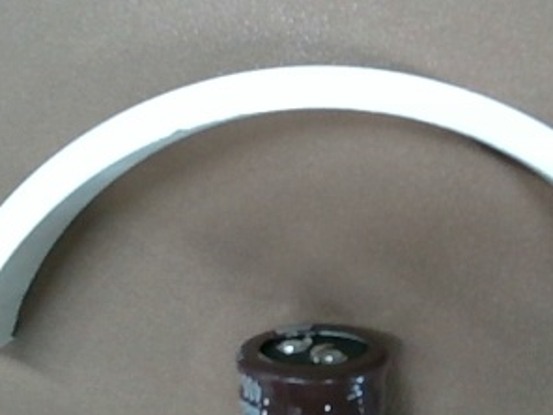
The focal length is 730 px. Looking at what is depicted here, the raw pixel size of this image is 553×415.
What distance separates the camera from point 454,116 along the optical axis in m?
0.12

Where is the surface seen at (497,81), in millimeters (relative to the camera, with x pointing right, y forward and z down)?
(45, 143, -26)

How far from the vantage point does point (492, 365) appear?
0.15 m

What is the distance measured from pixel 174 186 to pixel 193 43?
0.098 ft

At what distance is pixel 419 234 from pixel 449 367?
0.099 feet

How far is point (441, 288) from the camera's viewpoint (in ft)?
0.50

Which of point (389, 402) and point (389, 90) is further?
point (389, 402)

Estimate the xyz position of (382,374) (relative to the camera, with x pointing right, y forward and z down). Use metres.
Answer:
(0.020, 0.136, 0.032)

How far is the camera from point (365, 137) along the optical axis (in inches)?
5.89

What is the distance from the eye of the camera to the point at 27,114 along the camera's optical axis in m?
0.16

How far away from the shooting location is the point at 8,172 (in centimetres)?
16.5

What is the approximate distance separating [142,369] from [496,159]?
0.297 feet

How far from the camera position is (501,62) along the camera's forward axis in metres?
0.14

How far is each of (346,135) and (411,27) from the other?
1.00 inches

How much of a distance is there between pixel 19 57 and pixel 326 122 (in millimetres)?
66

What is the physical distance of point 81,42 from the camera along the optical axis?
6.21 inches

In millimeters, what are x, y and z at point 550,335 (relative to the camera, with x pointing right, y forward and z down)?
(59, 148, 27)

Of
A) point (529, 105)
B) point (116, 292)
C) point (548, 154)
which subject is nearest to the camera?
point (548, 154)

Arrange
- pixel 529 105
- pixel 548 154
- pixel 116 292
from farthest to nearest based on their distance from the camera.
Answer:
pixel 116 292, pixel 529 105, pixel 548 154

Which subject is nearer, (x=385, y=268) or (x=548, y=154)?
(x=548, y=154)

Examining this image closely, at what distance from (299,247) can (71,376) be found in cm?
6.1

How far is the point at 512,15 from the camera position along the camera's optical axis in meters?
0.14

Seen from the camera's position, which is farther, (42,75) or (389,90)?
(42,75)
